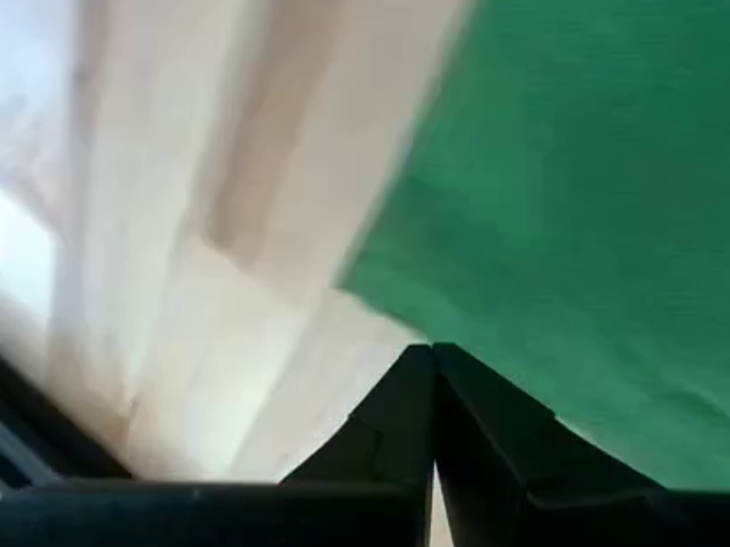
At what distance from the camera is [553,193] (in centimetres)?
10.7

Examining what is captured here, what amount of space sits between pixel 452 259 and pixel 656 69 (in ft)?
0.17

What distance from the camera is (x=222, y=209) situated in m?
0.15

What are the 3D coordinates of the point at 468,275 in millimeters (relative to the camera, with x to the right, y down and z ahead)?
(22, 0, 123)

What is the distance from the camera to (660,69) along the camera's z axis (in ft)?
0.30

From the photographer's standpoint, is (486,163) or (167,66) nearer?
(486,163)

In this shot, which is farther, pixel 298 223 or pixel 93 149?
pixel 93 149

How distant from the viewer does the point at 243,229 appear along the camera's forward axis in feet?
0.49

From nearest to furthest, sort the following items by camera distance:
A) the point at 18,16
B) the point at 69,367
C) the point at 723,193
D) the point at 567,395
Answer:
the point at 723,193
the point at 567,395
the point at 18,16
the point at 69,367

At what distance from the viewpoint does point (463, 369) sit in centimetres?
9.1

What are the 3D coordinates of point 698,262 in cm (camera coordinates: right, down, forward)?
(5.8, -0.2, 10.0)

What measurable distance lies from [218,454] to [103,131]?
113 mm

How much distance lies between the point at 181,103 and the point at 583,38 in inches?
3.65

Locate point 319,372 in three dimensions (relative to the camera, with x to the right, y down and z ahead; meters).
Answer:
(-0.012, 0.027, 0.158)

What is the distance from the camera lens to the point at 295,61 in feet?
0.39

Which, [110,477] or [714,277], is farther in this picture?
[110,477]

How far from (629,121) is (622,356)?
4.7 cm

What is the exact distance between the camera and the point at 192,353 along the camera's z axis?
182 mm

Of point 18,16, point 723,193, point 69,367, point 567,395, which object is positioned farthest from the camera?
point 69,367

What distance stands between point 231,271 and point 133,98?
51mm

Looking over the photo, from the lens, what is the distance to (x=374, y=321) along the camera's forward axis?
0.14 m

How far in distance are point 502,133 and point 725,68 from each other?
0.04m

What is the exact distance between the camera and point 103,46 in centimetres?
14.3
